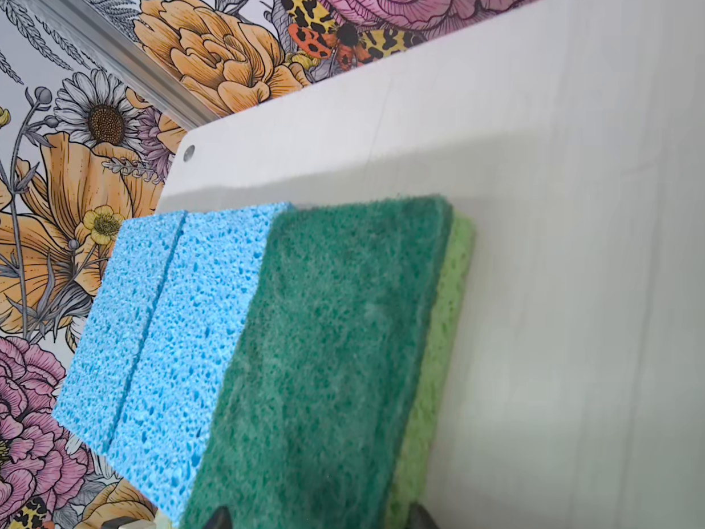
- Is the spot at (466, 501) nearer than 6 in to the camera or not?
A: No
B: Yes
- B: Yes
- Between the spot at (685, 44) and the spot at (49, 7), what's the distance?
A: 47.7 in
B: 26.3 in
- B: 26.3 in
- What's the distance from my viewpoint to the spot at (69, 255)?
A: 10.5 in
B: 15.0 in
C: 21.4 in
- C: 21.4 in
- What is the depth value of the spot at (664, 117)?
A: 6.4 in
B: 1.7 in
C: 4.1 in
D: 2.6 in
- C: 4.1 in
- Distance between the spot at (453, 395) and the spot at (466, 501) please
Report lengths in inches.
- 0.9 in
